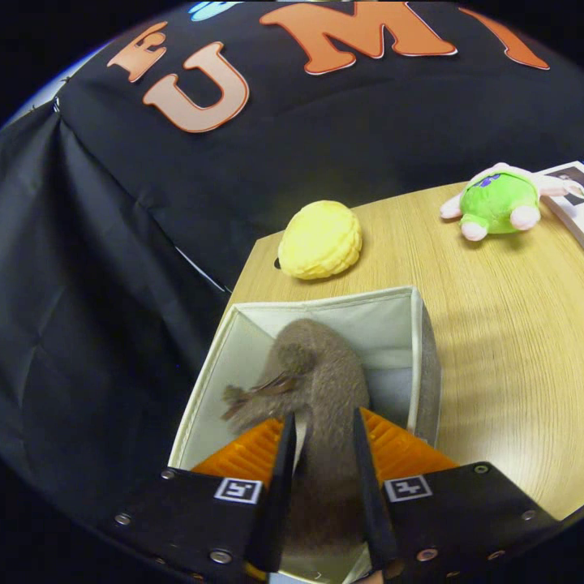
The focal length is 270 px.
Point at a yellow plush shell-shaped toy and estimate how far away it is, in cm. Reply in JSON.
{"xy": [319, 238], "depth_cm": 42.2}
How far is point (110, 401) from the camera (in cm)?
52.9
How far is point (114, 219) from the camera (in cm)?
63.0
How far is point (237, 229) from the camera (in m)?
0.83
